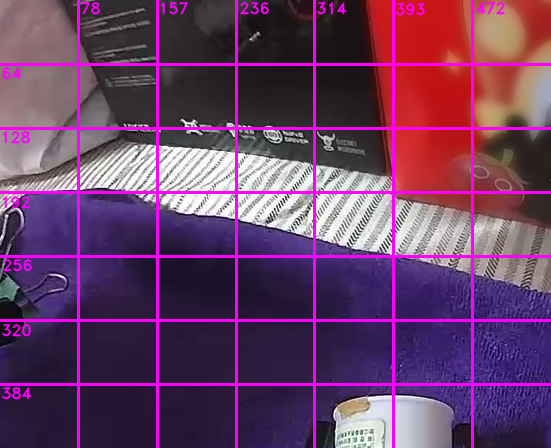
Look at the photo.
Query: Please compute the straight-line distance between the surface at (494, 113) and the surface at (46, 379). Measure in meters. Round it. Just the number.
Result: 0.23
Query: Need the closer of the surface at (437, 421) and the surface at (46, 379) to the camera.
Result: surface at (437, 421)
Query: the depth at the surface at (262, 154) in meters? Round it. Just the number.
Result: 0.28
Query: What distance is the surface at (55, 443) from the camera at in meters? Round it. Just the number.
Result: 0.18
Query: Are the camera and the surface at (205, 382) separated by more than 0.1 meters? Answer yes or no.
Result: yes
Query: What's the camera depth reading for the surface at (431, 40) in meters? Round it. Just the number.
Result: 0.16
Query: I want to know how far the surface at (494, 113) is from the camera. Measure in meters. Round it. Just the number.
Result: 0.15
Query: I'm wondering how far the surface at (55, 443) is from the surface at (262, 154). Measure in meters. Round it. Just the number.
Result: 0.19
